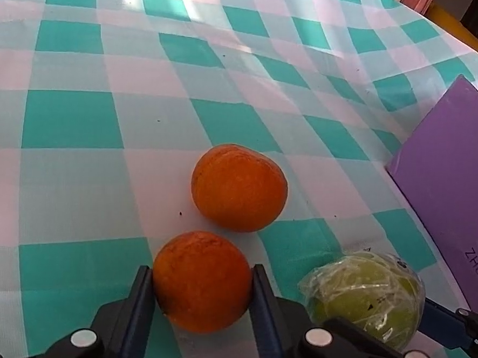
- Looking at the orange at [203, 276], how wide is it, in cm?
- 3.3 cm
